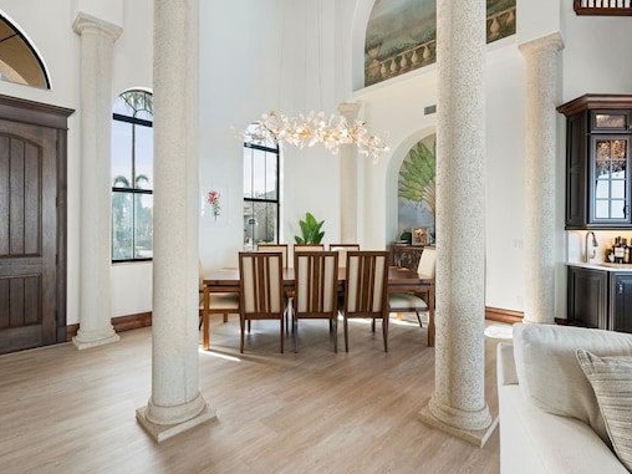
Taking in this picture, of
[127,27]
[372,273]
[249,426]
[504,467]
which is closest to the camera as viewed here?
[504,467]

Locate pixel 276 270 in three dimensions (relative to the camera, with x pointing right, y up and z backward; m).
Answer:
(-0.41, -0.34, -3.73)

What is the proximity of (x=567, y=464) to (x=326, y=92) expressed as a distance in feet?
22.3

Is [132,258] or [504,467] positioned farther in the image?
[132,258]

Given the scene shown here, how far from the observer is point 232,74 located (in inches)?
233

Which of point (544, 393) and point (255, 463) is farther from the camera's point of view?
point (255, 463)

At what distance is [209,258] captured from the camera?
5666 mm

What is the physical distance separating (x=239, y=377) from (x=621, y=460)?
2.68 meters

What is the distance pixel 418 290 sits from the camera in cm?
406

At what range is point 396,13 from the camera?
637 centimetres

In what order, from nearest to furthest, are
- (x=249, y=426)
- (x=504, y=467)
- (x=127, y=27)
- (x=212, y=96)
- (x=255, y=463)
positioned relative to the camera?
(x=504, y=467)
(x=255, y=463)
(x=249, y=426)
(x=127, y=27)
(x=212, y=96)

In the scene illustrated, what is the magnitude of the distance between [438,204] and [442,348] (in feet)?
3.17

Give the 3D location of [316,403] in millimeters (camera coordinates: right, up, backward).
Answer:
(0, -1243, -2724)

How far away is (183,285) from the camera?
2333 mm

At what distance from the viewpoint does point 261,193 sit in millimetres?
6578

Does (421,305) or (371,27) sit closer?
(421,305)

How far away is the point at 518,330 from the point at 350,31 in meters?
6.74

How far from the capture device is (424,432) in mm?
2386

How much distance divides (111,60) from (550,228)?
5856mm

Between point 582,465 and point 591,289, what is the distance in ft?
13.7

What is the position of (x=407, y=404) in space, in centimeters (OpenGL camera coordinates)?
(68, -125, -275)

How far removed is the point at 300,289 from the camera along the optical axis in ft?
12.5

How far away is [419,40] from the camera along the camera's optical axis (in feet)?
19.9
